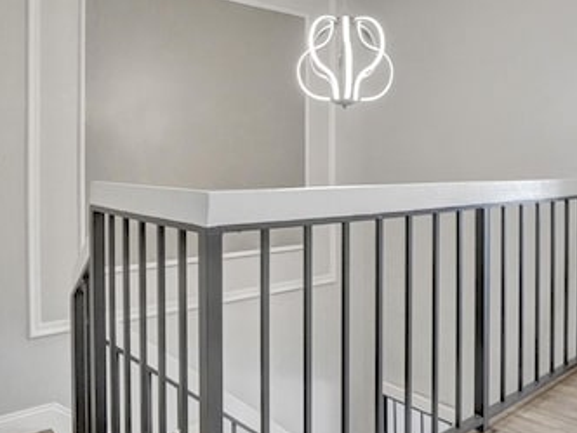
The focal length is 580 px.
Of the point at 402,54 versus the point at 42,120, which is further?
the point at 402,54

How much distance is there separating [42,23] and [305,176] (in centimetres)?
181

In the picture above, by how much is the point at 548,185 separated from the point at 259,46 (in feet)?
6.47

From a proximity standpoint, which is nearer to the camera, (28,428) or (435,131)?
(28,428)

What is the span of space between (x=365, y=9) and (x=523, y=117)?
1.55 m

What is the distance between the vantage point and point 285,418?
12.6 ft

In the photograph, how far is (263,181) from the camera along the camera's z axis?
3582 mm

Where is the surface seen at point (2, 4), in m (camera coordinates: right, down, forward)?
(-1.28, -0.96, 2.59)

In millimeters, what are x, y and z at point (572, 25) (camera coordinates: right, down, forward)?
(1454, -976, 2760)

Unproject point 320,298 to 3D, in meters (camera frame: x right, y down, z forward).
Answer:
(0.23, 0.54, 4.01)

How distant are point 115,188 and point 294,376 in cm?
243

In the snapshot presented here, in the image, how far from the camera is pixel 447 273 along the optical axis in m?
3.49

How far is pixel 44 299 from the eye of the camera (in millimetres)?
2815

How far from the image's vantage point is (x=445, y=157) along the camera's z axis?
11.5 ft

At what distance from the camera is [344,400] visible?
5.20ft

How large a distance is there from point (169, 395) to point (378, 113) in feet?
7.20

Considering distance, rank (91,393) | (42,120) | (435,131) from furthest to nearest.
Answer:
(435,131) > (42,120) > (91,393)

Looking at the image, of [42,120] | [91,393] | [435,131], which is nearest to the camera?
[91,393]

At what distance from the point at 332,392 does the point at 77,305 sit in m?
2.34

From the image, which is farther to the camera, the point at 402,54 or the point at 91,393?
the point at 402,54

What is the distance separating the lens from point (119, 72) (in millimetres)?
2958

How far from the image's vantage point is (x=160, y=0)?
121 inches

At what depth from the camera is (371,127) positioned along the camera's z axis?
4013 millimetres
